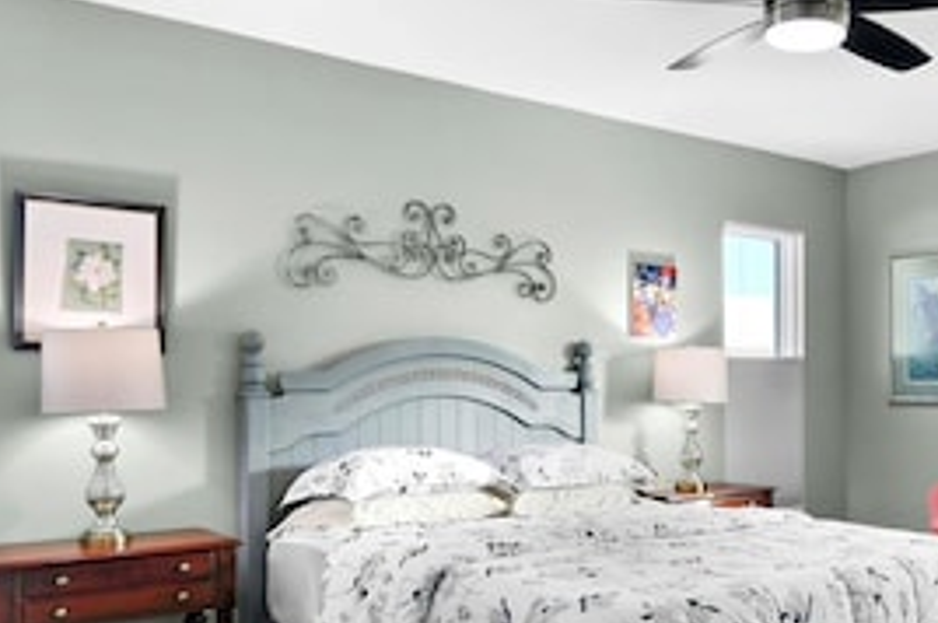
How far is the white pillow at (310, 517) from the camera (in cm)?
406.2
